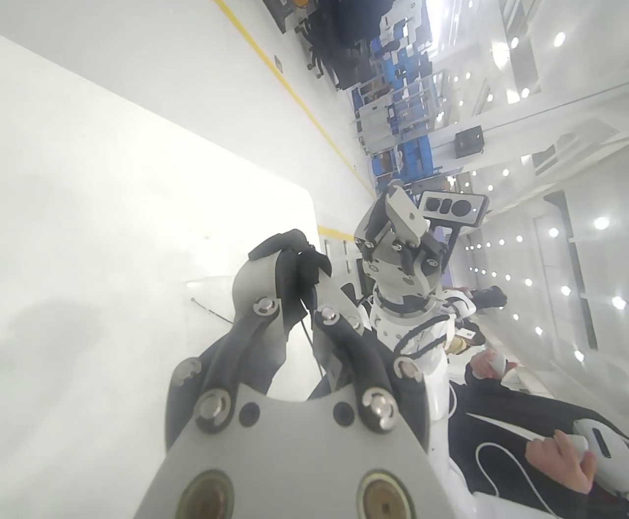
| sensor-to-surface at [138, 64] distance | 3.2 feet |
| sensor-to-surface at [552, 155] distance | 17.3 feet |
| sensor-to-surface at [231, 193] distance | 1.5 feet |
